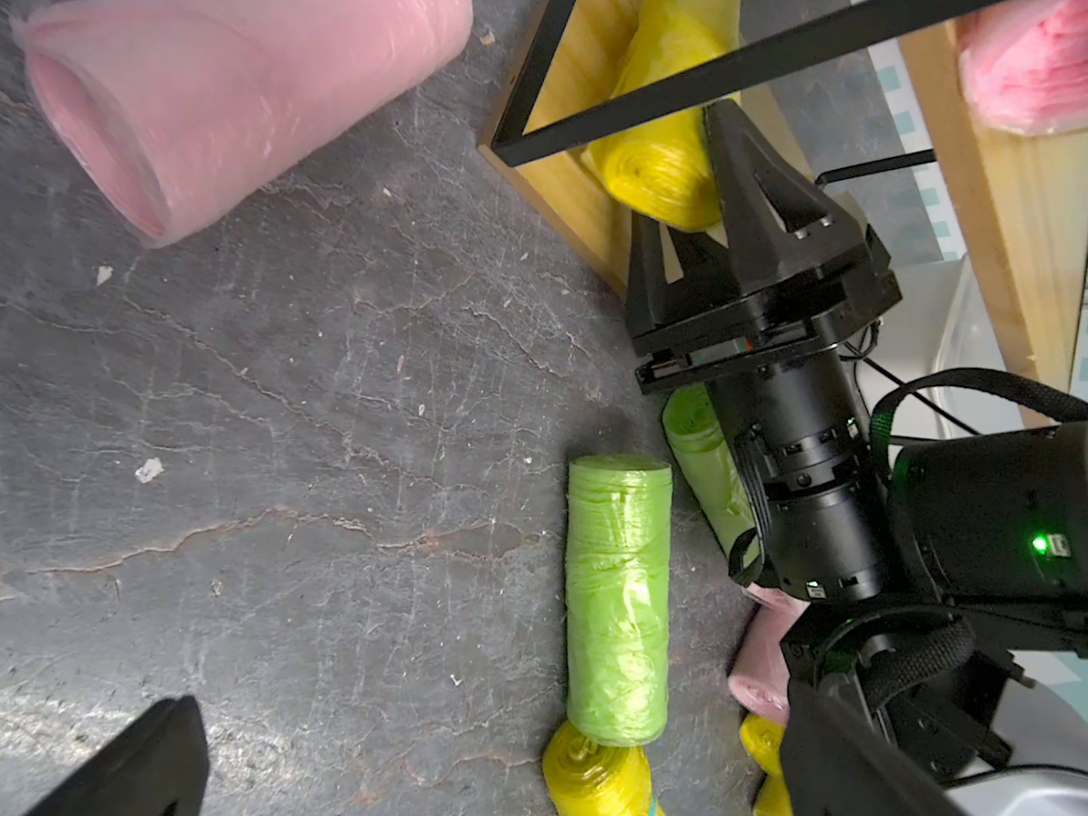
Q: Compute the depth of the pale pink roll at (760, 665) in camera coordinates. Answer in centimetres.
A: 44.0 cm.
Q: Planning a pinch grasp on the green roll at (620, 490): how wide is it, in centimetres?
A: 4.9 cm.
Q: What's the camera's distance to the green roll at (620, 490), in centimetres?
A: 29.9 cm.
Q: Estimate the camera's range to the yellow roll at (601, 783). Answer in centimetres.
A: 30.1 cm.
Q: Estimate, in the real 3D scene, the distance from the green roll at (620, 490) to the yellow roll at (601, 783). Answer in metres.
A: 0.136 m.
